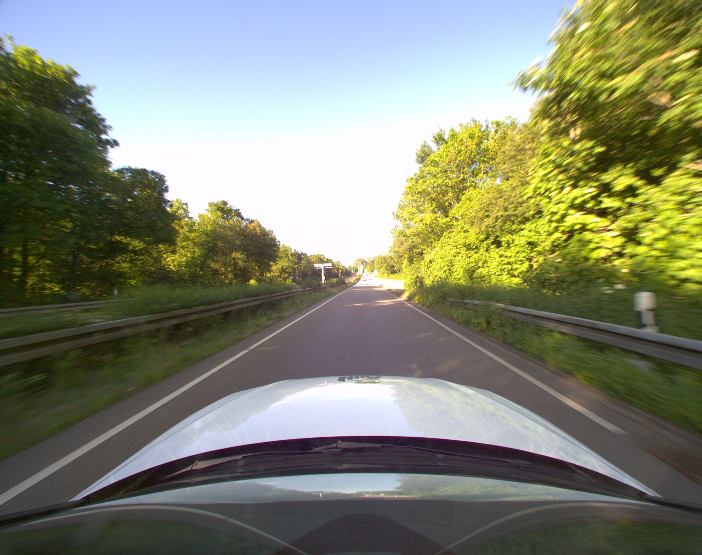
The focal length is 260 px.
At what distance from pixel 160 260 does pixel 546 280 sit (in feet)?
76.9

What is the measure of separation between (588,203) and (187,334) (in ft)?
32.9

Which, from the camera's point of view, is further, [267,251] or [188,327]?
[267,251]

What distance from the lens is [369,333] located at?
739 cm

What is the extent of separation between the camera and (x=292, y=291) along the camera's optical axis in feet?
48.1

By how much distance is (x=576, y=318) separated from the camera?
4.42 metres

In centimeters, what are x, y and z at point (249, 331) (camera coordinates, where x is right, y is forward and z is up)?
(-310, 764, -158)

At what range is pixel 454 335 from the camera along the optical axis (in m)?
7.07

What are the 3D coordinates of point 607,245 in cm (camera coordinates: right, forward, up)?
(603, 629, 73)

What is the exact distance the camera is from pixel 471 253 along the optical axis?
45.9 feet

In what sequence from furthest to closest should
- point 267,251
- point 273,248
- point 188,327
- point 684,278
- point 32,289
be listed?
point 273,248
point 267,251
point 32,289
point 188,327
point 684,278

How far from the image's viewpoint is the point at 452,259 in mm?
14644

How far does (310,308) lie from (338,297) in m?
8.12

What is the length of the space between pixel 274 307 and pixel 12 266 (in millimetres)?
11395

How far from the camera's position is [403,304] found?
15.8 meters

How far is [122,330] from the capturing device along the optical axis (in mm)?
4487

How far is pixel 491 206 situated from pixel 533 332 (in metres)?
6.63

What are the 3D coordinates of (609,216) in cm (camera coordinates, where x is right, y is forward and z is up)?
(638, 660, 148)

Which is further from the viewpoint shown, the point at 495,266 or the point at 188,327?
the point at 495,266

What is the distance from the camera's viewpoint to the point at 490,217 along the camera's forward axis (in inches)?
449

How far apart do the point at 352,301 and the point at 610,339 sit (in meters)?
14.6

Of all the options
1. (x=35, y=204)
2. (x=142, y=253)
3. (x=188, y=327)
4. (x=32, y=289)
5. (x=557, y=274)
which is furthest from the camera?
(x=142, y=253)

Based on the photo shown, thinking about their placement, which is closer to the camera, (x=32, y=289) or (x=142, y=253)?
(x=32, y=289)
